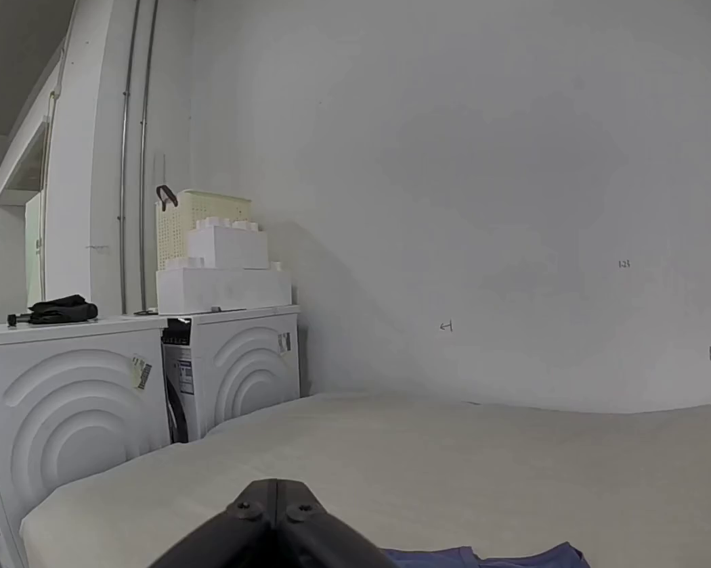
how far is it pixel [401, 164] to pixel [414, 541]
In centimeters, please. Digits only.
130
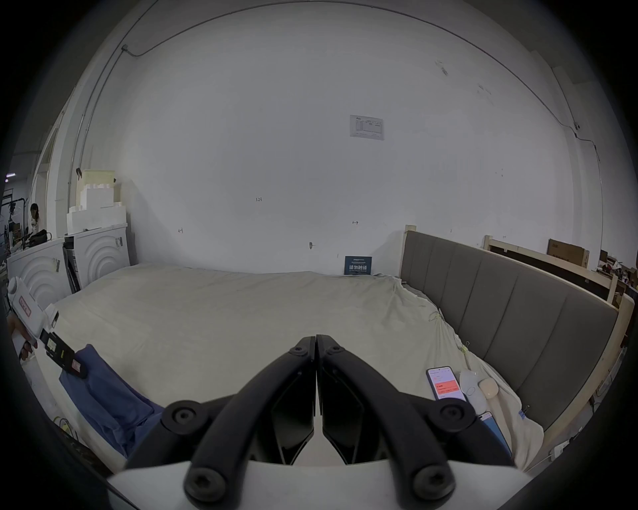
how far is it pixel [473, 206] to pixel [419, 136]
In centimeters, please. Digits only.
66
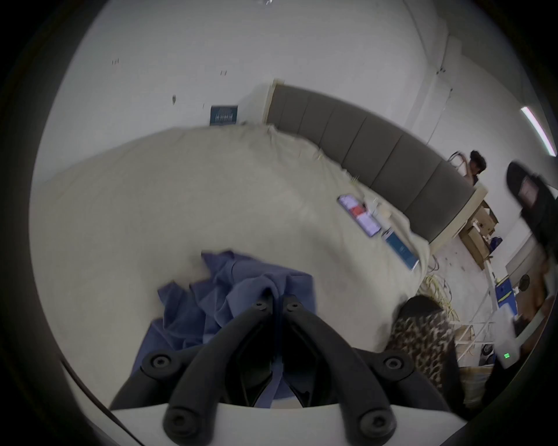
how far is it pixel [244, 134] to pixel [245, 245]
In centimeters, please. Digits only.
65
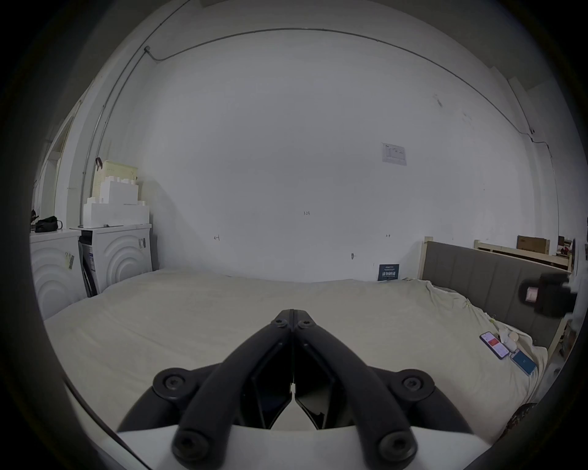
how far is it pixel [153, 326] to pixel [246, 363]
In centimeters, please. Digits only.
69
